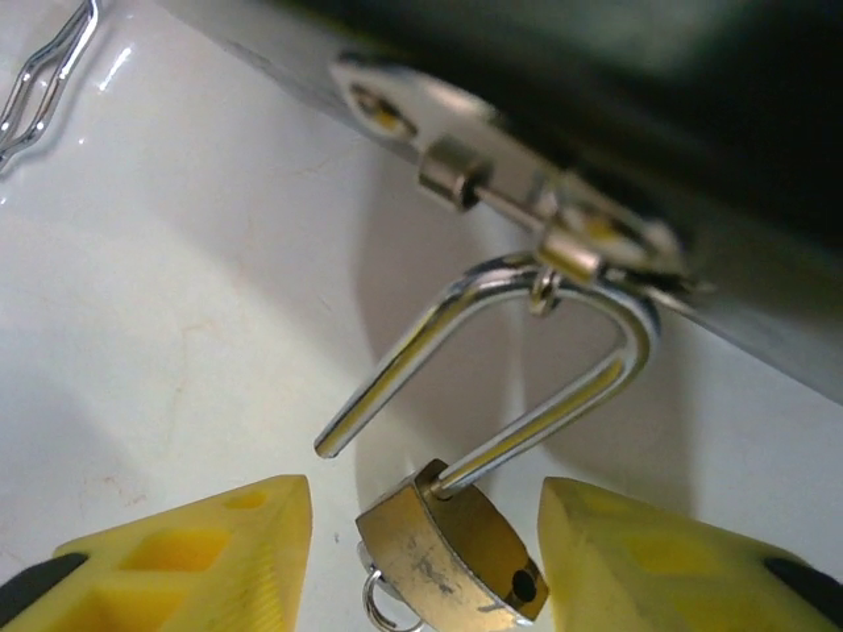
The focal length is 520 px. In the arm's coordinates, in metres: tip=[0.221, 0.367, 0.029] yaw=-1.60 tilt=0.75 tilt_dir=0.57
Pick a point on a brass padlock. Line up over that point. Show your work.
Brass padlock: pixel (455, 560)
Spot straight below the gripper: (426, 501)
Offset right in the picture ≈ 0.008 m
Offset up in the picture ≈ -0.008 m
Picture right, in the arm's axes = (cos(yaw), sin(yaw)) = (cos(-1.60), sin(-1.60)) = (-0.029, -1.000)
Picture up, in the arm's axes = (-sin(yaw), cos(yaw)) = (1.000, -0.029)
Move = offset right × picture right + offset up × picture up = 0.008 × (-0.029, -1.000) + (-0.008) × (1.000, -0.029) = (-0.008, -0.008) m
Goal = tip + move = (0.221, 0.367) + (-0.008, -0.008) = (0.213, 0.359) m
Length of the move = √((-0.008)² + (-0.008)²) = 0.011 m
Already lined up (within 0.02 m)? 0.011 < 0.02, so yes
